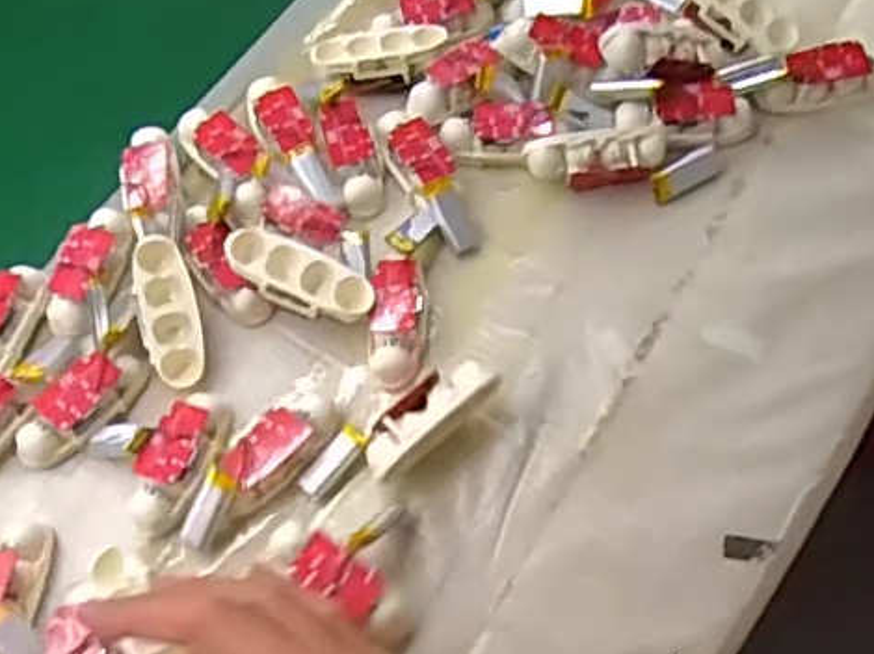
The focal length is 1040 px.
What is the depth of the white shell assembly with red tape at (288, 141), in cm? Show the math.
Endpoints: (264, 77), (335, 206)
Actual size ≈ 7.0 cm
Size in the image = √((335 − 264)² + (206 − 77)²) = 147 px
Depth = focal length × actual size ÷ size in the image = 1040 × 7.0 ÷ 147 = 49.5 cm
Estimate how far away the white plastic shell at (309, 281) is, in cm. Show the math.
Endpoints: (224, 243), (373, 307)
Actual size ≈ 6.9 cm
Size in the image = √((373 − 224)² + (307 − 243)²) = 162 px
Depth = focal length × actual size ÷ size in the image = 1040 × 6.9 ÷ 162 = 44.3 cm
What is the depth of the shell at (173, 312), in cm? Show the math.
Endpoints: (151, 234), (183, 391)
Actual size ≈ 7.0 cm
Size in the image = √((183 − 151)² + (391 − 234)²) = 160 px
Depth = focal length × actual size ÷ size in the image = 1040 × 7.0 ÷ 160 = 45.5 cm
